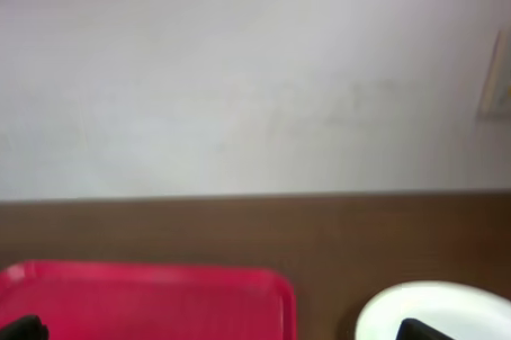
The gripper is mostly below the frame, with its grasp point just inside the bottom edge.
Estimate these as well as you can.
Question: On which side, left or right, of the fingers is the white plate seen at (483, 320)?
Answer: right

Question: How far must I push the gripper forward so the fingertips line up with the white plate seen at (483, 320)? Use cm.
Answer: 22.2

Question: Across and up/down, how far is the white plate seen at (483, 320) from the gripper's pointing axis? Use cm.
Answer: right by 27.5 / down by 19.8

